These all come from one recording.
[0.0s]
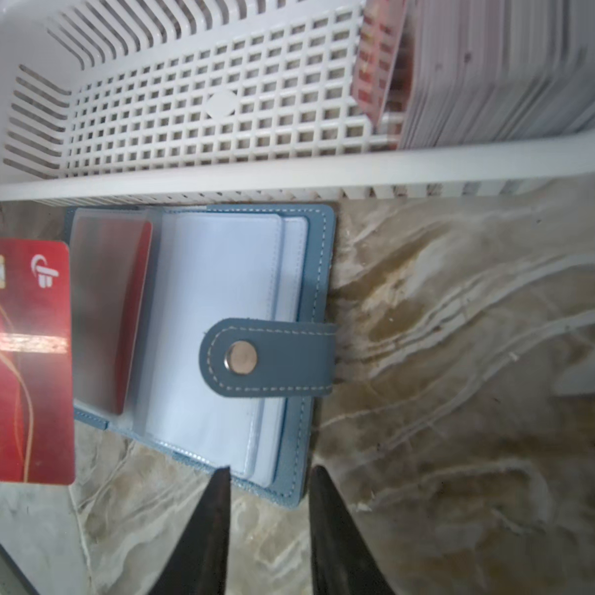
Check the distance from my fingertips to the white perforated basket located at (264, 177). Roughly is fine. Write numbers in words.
eight centimetres

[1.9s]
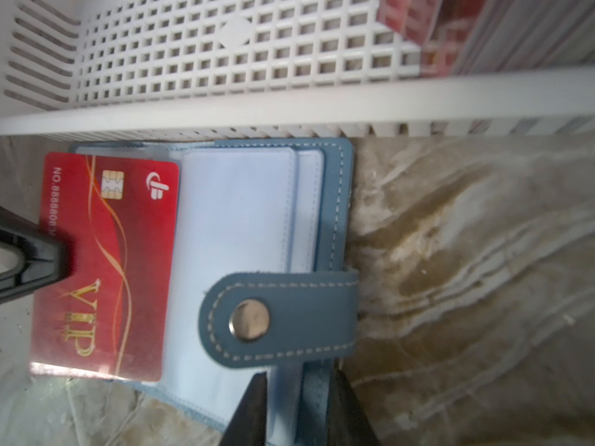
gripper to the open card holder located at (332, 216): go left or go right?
right

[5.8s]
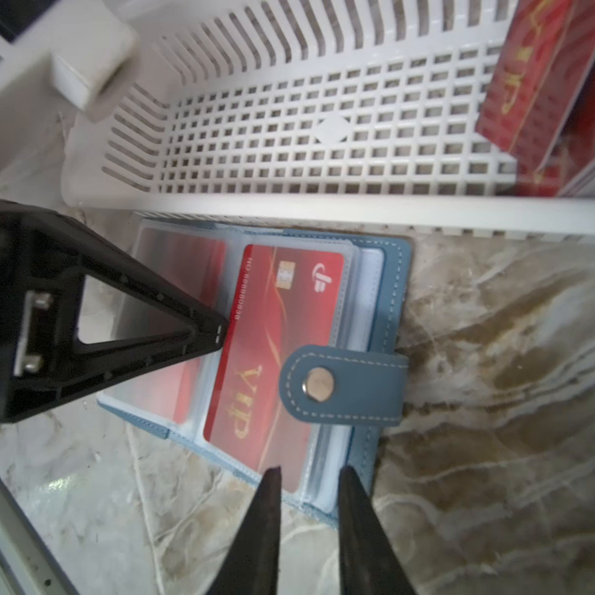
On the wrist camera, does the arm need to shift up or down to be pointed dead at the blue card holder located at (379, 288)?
up

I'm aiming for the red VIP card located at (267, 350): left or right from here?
left

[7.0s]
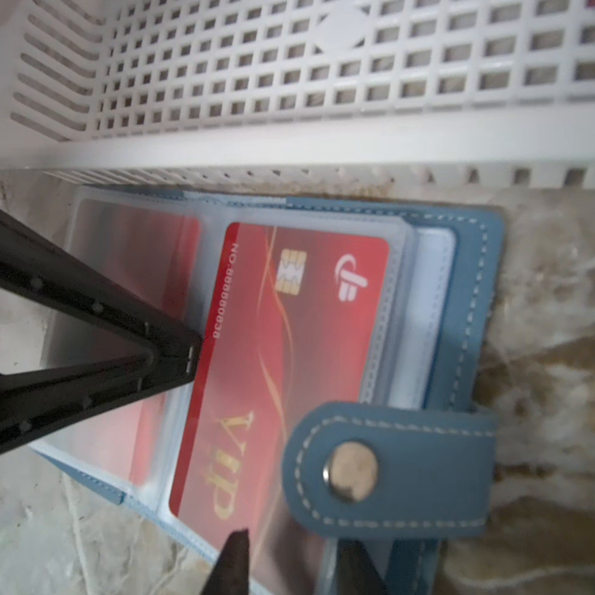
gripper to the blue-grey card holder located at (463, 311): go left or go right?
right

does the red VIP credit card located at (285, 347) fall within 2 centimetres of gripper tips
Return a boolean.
false

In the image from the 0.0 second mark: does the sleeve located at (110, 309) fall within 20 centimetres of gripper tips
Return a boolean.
true

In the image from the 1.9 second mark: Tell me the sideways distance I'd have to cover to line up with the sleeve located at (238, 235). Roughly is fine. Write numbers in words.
left by two centimetres

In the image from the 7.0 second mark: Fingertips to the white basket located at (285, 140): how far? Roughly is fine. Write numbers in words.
eight centimetres

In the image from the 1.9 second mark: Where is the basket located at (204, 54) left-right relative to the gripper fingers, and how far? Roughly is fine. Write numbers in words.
left by four centimetres

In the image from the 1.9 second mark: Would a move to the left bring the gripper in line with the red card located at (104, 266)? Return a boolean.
true

